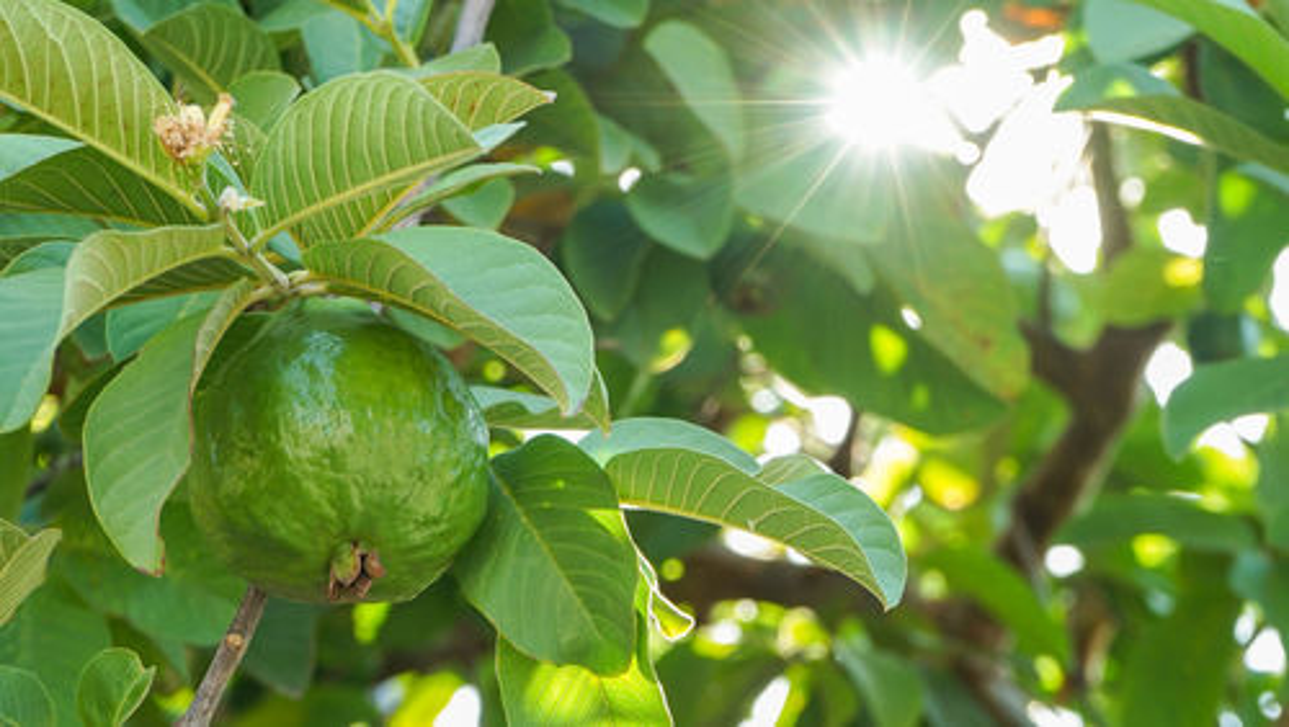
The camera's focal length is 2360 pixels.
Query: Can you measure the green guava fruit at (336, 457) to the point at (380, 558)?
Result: 2.9 centimetres.
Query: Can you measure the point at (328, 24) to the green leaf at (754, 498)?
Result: 26.8 centimetres.
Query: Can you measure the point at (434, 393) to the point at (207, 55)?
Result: 19.8 centimetres.
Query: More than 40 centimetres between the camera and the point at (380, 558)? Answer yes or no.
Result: Yes.
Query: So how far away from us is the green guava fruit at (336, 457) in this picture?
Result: 58.8 centimetres.
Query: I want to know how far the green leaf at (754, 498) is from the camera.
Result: 59.9 centimetres.
